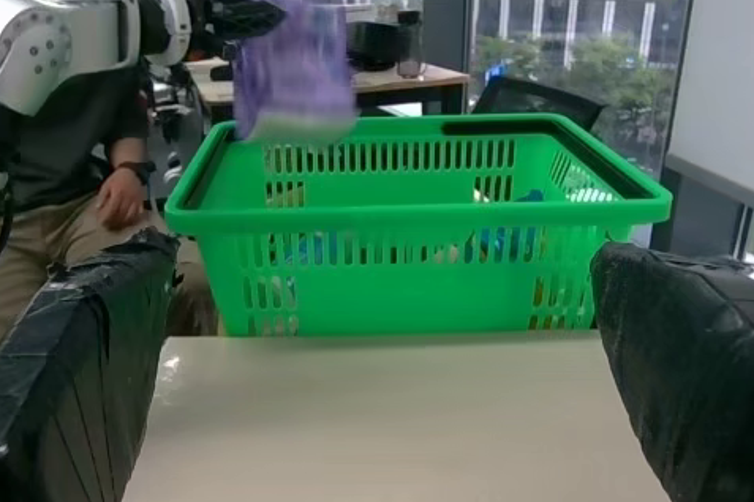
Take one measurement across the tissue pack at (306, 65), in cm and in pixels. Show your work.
Physical span ≈ 11.5 cm
Edges: (233, 69), (350, 64)
Span in pixels = √((350 − 233)² + (69 − 64)²) = 117 px
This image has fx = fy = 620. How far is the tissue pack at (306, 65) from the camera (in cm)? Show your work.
Distance = focal length × physical span ÷ span in pixels = 620 × 11.5 ÷ 117 = 60.9 cm
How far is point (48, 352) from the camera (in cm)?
6.4
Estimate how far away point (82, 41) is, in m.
0.387
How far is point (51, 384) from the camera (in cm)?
6.1
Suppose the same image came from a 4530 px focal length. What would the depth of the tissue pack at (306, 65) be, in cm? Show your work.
Distance = focal length × physical span ÷ span in pixels = 4530 × 11.5 ÷ 117 = 445.3 cm
